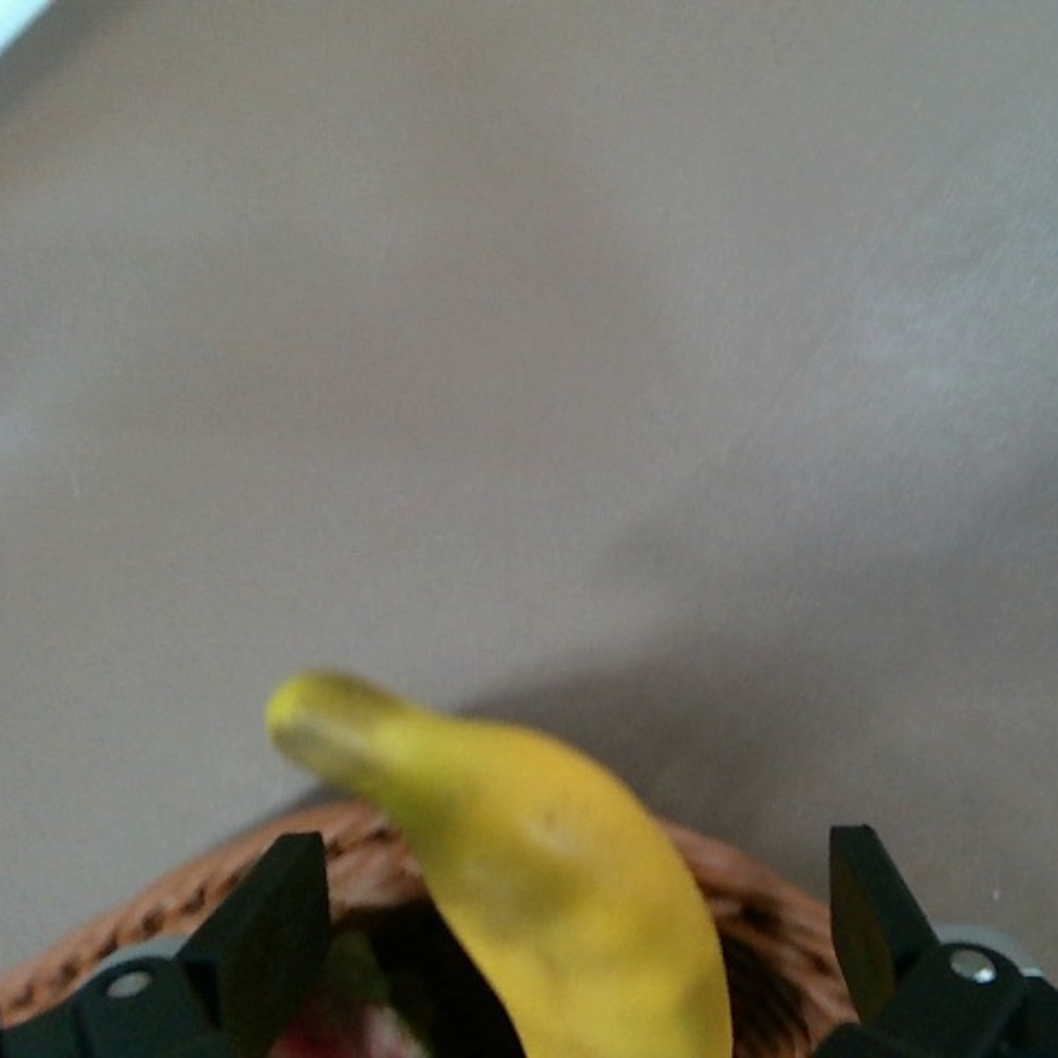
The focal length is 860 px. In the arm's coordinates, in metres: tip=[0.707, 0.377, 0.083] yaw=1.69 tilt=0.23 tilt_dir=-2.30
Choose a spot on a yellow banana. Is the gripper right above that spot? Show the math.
Yellow banana: at (565, 891)
Going straight down, the gripper lands at: (579, 843)
Offset right in the picture: about 0.003 m
Offset up in the picture: about 0.002 m
Picture right, in the arm's axes = (cos(yaw), sin(yaw)) = (cos(1.69), sin(1.69)) = (-0.119, 0.993)
Picture up, in the arm's axes = (-sin(yaw), cos(yaw)) = (-0.993, -0.119)
Move = offset right * picture right + offset up * picture up = 0.003 * (-0.119, 0.993) + 0.002 * (-0.993, -0.119) = (-0.002, 0.003) m
Goal = tip + move = (0.707, 0.377) + (-0.002, 0.003) = (0.705, 0.380) m
Distance to move = sqrt((-0.002)^2 + 0.003^2) = 0.004 m
Lined up (within 0.02 m)? 0.004 < 0.02, so yes
